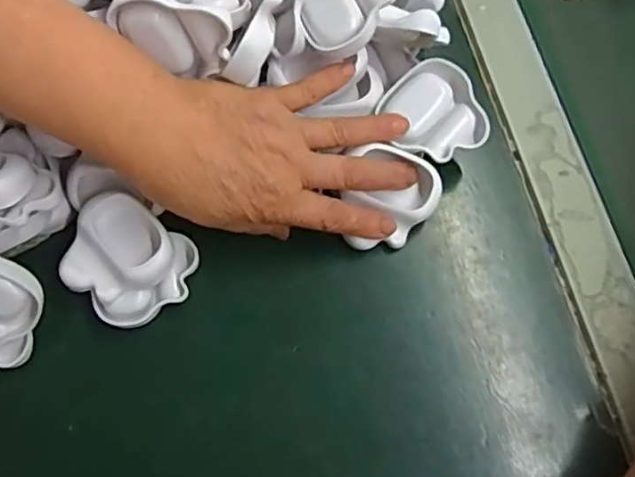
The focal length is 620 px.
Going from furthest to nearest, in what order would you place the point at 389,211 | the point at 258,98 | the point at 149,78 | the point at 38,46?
the point at 389,211, the point at 258,98, the point at 149,78, the point at 38,46

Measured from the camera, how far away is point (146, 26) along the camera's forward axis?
31.1 centimetres

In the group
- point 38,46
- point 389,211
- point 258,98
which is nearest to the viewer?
point 38,46

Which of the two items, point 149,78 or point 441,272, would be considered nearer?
point 149,78

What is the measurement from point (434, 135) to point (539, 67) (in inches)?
4.16

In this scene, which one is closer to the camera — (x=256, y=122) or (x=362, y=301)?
(x=256, y=122)

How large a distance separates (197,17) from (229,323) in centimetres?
17.6

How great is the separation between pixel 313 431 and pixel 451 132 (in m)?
0.19

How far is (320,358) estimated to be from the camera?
358 mm

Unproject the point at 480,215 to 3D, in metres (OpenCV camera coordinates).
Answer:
(0.100, -0.015, 0.391)

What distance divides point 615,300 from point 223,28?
10.66 inches

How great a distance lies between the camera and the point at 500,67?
43.0cm

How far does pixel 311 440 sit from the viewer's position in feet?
1.13

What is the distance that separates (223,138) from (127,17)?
0.08 meters

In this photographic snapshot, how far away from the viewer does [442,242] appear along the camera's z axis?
0.39 metres

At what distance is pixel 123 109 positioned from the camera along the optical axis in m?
0.29

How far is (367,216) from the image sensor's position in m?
0.36

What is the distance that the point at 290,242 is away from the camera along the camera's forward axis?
386 mm

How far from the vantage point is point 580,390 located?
0.36m

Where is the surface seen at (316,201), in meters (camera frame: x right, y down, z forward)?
(-0.001, -0.021, 0.343)

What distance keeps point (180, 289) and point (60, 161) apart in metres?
0.11

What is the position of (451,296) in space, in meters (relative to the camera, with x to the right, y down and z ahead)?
(0.078, 0.034, 0.374)
